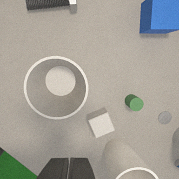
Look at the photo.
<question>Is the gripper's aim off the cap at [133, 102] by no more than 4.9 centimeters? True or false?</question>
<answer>false</answer>
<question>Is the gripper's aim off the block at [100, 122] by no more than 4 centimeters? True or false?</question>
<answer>false</answer>
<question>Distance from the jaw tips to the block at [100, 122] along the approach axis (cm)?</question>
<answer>18.9 centimeters</answer>
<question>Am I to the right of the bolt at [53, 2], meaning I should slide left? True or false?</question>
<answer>true</answer>
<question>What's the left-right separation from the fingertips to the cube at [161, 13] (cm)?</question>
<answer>11.9 centimeters right</answer>
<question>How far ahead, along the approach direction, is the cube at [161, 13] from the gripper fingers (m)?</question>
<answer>0.206 meters</answer>
